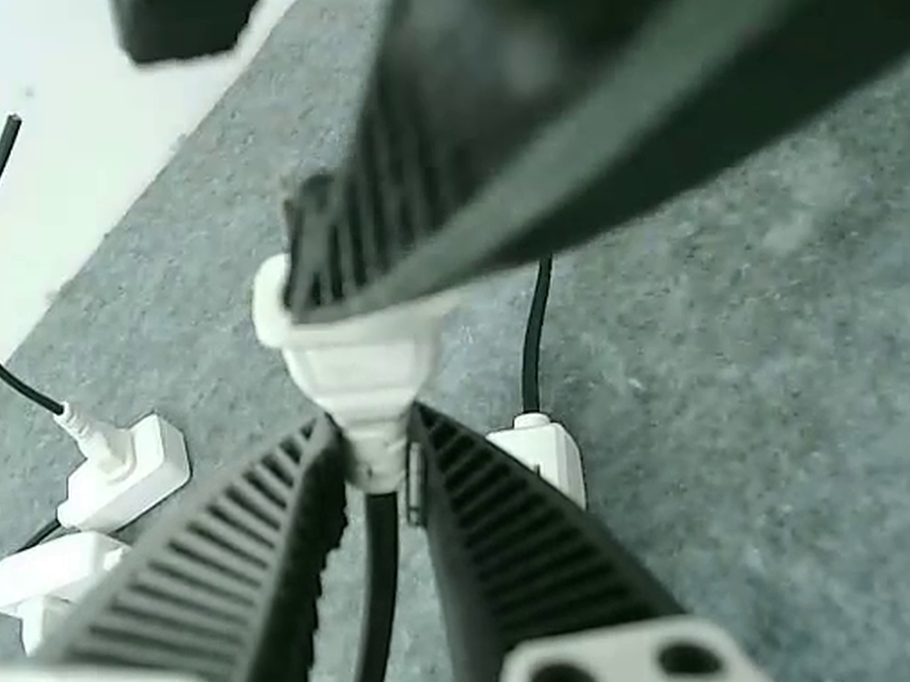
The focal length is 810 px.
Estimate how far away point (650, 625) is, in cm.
7.7
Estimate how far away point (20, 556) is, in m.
0.32
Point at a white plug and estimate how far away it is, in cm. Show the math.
Position in the image: (137, 466)
Opposite edges: (78, 468), (187, 464)
Size in the image = sqrt((187 - 78)^2 + (468 - 464)^2) = 109 px
Physical size ≈ 4.7 cm
Depth = focal length * physical size / size in the image = 810 * 4.7 / 109 = 34.9 cm
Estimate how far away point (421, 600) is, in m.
0.25
